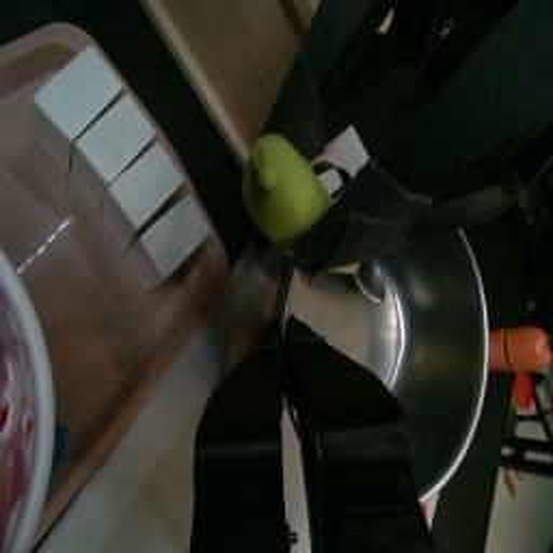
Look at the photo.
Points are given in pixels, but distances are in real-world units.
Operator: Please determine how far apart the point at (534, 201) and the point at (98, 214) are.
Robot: approx. 59.4 cm
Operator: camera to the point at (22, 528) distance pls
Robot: approx. 7.3 cm
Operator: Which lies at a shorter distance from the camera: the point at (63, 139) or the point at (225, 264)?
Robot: the point at (63, 139)
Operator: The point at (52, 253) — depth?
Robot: approx. 16.6 cm
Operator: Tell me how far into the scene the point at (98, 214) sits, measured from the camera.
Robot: approx. 17.7 cm
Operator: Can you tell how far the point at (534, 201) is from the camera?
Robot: approx. 51.1 cm
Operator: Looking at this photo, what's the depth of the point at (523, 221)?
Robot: approx. 48.2 cm
